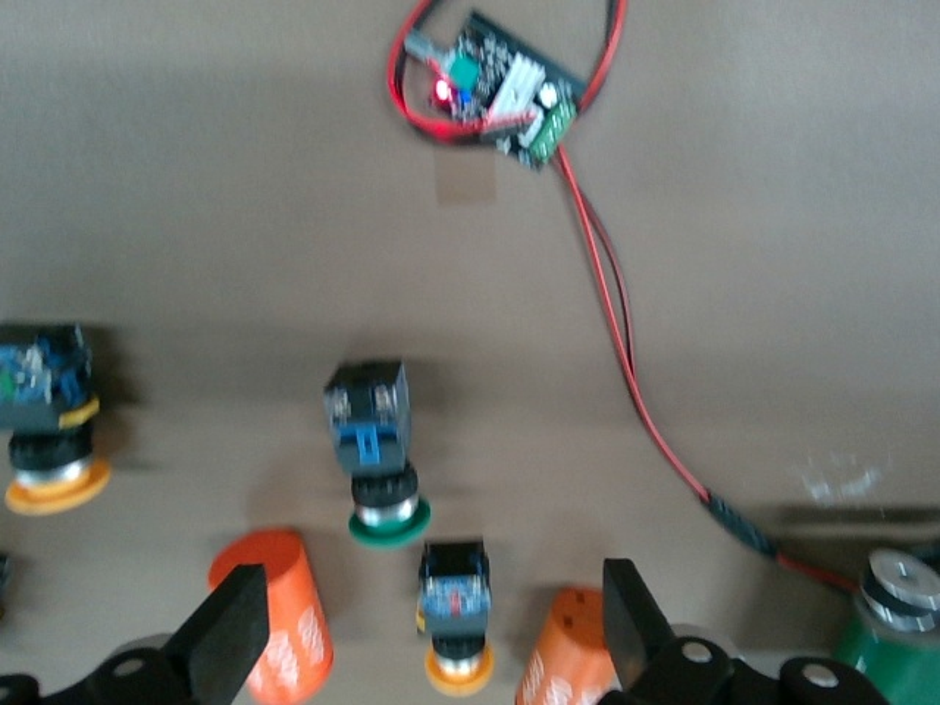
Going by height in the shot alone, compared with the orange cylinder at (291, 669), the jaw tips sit higher.
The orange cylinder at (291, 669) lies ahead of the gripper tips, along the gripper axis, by 0.113 m.
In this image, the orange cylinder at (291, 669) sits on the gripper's left.
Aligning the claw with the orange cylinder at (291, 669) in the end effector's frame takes 0.083 m to the left and 0.105 m down.
